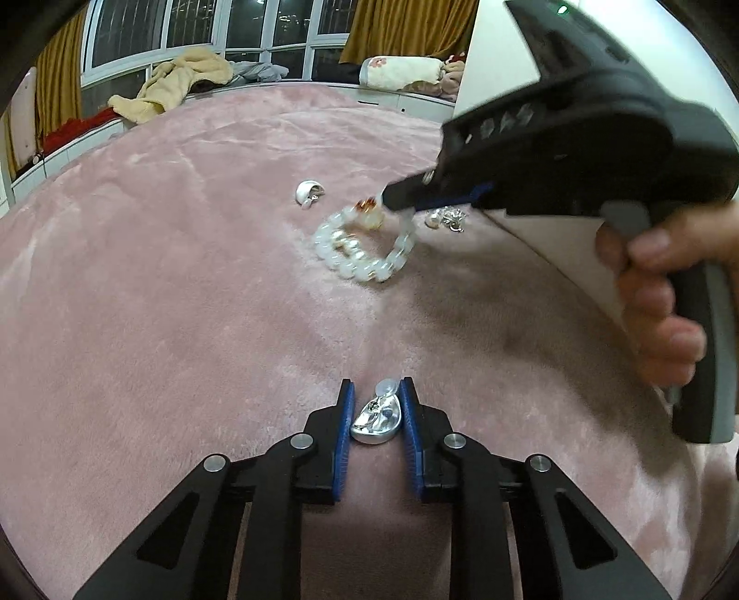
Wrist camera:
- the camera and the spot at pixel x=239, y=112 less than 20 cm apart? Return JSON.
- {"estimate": false}
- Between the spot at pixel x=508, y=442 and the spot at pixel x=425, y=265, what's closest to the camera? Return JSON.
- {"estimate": "spot at pixel x=508, y=442"}
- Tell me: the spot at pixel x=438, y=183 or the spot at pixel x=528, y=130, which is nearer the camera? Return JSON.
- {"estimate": "spot at pixel x=528, y=130"}
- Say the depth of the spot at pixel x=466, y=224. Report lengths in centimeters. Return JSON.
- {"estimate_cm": 21.3}
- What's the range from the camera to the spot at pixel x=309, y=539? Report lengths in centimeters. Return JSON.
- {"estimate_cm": 7.0}
